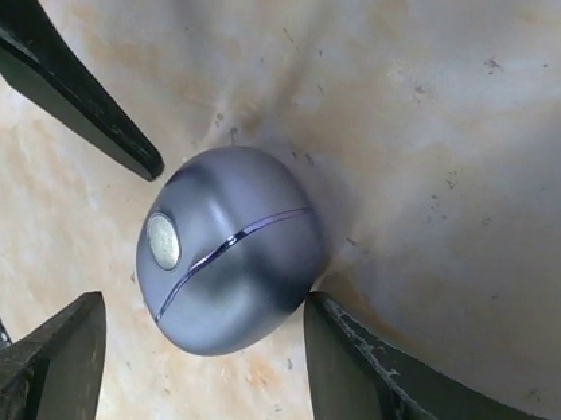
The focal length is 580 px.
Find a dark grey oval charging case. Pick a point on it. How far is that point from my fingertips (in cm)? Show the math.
Where the fingertips would meet: at (205, 304), depth ≈ 14.9 cm
Dark grey oval charging case: at (230, 240), depth ≈ 13.1 cm
Forward = object depth - fingertip depth = 13.1 - 14.9 = -1.8 cm
Right of the fingertips ≈ 0.6 cm
Down from the fingertips ≈ -1.7 cm
Straight-line distance = sqrt(forward^2 + right^2 + down^2) = sqrt((-1.8)^2 + 0.6^2 + (-1.7)^2) = 2.5 cm
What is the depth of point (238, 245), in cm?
13.0
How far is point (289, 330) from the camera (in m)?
0.163
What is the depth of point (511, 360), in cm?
11.3
